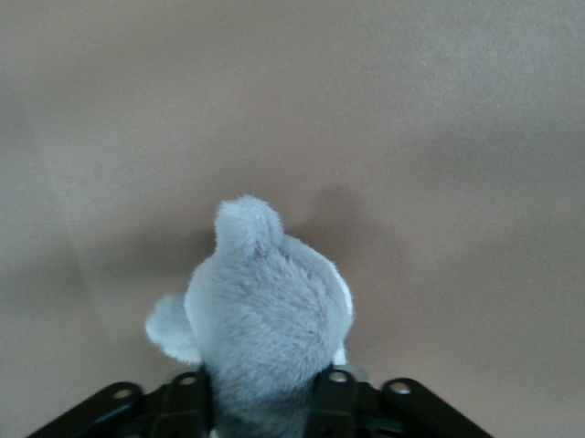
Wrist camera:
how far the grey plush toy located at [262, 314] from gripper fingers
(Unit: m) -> 0.049 metres
